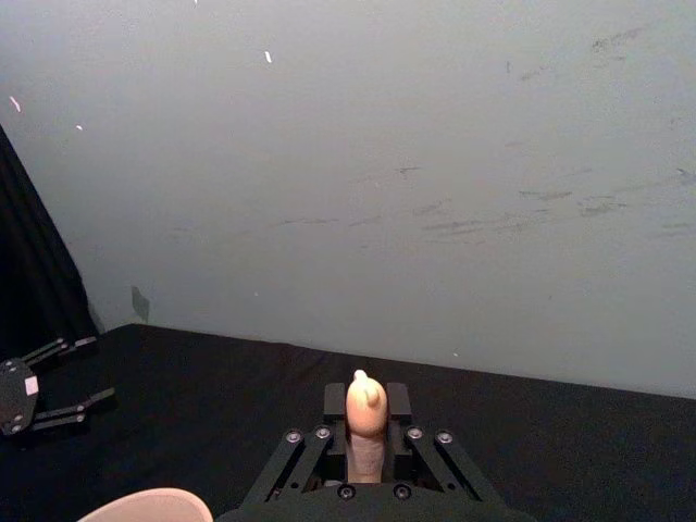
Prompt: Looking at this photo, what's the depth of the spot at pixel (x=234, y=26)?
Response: 452 mm

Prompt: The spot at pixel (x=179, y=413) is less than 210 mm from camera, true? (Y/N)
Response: N

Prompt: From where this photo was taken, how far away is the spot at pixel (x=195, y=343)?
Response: 687 mm

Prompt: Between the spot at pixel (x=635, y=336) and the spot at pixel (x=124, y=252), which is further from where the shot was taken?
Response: the spot at pixel (x=124, y=252)

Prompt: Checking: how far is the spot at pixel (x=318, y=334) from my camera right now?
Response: 574 mm

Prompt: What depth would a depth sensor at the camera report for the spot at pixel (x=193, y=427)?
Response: 482 mm

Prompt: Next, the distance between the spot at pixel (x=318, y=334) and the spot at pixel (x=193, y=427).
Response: 188 mm

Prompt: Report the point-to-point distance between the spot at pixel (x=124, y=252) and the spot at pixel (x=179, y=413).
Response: 383 mm

